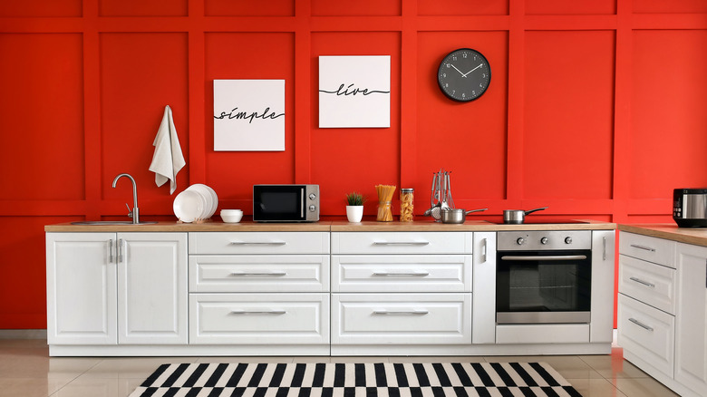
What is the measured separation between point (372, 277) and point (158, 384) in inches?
51.9

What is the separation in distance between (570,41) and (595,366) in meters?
2.20

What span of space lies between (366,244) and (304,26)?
162cm

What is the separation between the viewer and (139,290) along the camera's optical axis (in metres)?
2.90

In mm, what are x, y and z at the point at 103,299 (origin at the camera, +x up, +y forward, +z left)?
(-620, 2906, 1532)

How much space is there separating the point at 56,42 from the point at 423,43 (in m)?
2.62

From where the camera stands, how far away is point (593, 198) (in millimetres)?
3416

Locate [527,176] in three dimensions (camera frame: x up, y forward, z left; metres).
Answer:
(0.16, 3.42, -1.25)

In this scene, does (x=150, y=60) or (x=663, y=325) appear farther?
(x=150, y=60)

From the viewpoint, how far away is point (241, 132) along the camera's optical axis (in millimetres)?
3387

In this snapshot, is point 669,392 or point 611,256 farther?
point 611,256

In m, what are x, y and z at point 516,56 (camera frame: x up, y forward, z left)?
(1.01, 3.37, -1.16)

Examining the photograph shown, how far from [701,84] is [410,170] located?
2172 mm

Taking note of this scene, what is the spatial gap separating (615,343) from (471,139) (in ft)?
5.69

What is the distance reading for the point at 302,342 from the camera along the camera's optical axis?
2.91m

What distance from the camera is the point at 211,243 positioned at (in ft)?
9.54

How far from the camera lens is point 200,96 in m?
3.37

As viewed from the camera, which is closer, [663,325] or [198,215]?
[663,325]

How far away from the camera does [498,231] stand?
9.56 ft

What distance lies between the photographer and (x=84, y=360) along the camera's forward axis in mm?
2924

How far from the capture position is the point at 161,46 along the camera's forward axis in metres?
3.38
